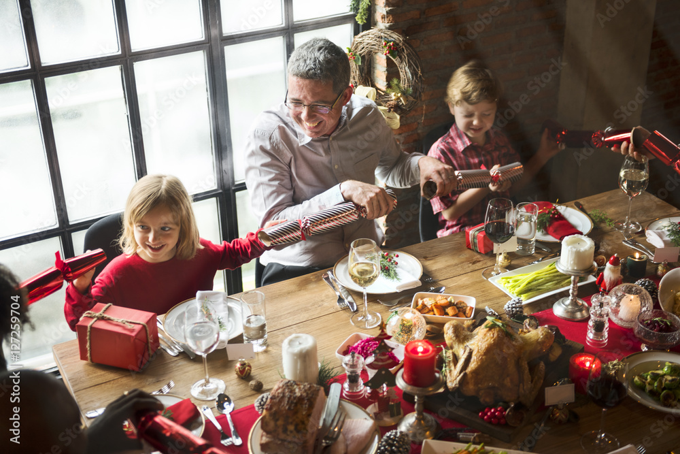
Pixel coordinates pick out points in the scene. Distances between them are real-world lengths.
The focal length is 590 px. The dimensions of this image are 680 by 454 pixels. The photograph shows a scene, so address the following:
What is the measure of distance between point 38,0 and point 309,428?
201 cm

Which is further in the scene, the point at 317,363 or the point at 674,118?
the point at 674,118

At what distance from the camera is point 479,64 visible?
2.96m

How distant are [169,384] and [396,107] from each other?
1951 mm

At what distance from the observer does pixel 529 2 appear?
11.1 ft

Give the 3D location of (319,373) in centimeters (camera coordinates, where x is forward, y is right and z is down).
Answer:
(160, -6, 40)

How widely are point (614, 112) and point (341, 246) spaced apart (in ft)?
7.18

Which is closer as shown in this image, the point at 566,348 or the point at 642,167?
the point at 566,348

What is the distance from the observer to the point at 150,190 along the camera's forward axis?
201cm

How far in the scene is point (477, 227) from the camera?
89.4 inches

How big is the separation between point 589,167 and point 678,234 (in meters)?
1.63

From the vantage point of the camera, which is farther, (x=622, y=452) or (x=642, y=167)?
(x=642, y=167)

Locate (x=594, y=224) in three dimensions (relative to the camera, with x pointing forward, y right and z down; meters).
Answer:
(2.37, 1.02, -0.01)

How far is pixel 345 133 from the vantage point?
2549 millimetres

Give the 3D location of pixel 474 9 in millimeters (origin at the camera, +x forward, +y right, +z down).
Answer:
(3244, 735, -1187)

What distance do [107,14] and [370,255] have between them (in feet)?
5.24

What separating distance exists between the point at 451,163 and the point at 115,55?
5.21 ft

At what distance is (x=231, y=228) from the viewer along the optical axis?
10.2ft

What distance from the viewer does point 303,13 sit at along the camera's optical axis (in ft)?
9.64

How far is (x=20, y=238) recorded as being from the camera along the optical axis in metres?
2.55

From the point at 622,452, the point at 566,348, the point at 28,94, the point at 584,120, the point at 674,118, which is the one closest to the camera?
the point at 622,452

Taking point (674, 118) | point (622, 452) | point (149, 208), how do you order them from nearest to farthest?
point (622, 452), point (149, 208), point (674, 118)

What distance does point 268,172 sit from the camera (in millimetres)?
2430
